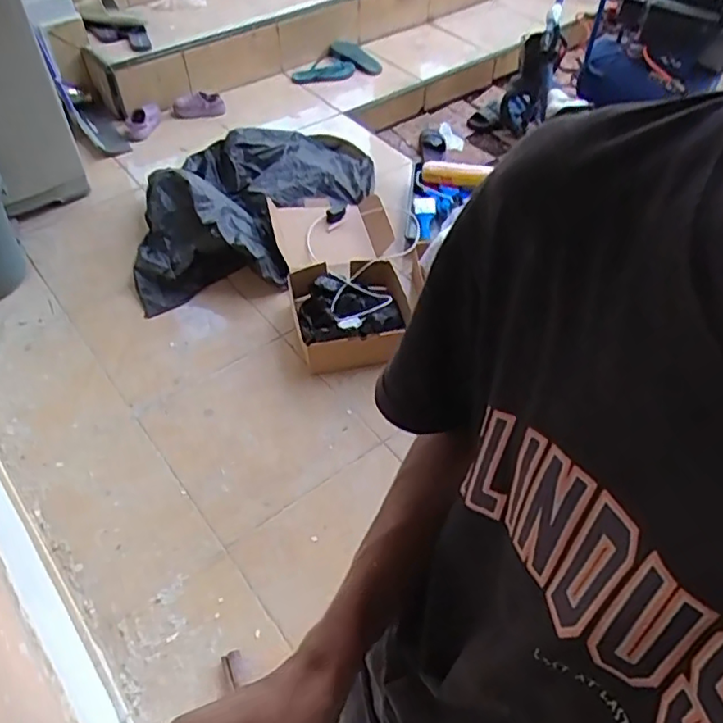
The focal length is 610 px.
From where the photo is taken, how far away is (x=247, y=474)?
1324 mm

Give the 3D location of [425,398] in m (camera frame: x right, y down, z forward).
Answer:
(0.042, 0.025, 0.403)

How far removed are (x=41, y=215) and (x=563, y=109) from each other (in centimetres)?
168.9

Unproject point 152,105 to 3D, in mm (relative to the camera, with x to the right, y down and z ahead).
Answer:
(-758, -927, 2213)

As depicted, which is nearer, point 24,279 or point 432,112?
point 24,279

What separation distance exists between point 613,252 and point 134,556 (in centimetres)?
116.8

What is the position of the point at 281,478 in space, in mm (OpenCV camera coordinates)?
(-171, 250, 1309)

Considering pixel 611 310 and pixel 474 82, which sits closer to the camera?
pixel 611 310

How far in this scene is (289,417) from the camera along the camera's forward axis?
1414 mm

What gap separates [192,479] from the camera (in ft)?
4.28

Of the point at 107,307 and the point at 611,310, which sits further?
the point at 107,307

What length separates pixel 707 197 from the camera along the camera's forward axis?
0.20 meters

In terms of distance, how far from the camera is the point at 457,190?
6.302ft

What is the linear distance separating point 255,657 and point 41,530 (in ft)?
1.64

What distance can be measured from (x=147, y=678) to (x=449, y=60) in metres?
2.57

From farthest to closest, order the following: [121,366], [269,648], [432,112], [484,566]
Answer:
[432,112]
[121,366]
[269,648]
[484,566]

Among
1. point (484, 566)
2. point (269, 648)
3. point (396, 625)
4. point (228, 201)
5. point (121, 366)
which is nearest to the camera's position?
point (484, 566)

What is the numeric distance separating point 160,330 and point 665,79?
6.783 ft

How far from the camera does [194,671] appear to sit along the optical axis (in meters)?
1.05

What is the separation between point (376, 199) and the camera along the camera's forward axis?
177.3cm

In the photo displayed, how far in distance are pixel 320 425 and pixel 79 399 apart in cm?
57.8

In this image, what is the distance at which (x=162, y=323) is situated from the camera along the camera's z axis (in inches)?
62.33

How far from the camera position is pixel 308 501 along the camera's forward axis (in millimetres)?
1271
